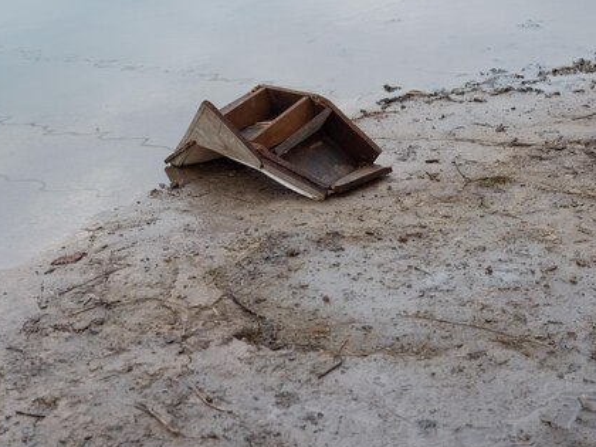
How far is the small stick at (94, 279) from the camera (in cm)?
471.1
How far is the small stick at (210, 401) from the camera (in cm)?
357.4
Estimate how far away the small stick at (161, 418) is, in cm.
346.5
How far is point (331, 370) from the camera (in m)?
3.721
